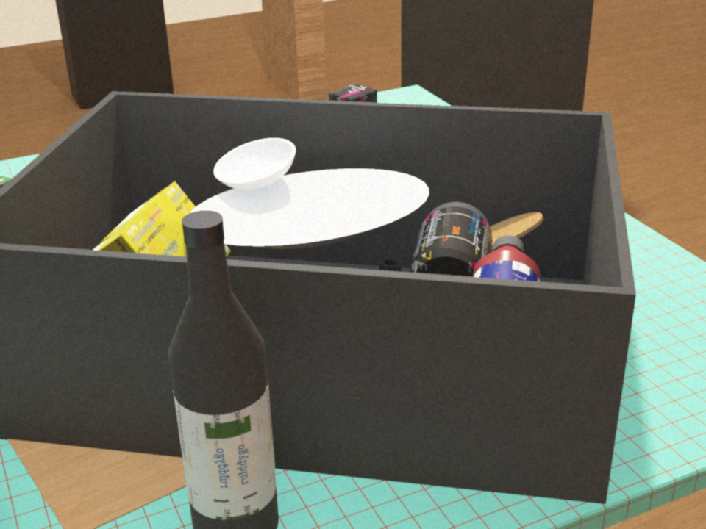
- pixel [41, 384] camera distance: 91.5cm
- camera-to-bottle at [221, 392] distance: 73.8cm
- estimated depth of the plate at [315, 207]: 105.8cm
- measured distance the bowl at [255, 164] to the bottle at [221, 392]: 44.9cm
- farther from viewpoint pixel [33, 252] vs the bowl at [255, 164]: The bowl at [255, 164]
- pixel [298, 4] depth: 409.1cm
- viewer distance to pixel [109, 407]: 91.4cm
- pixel [160, 342] depth (from camera): 86.3cm
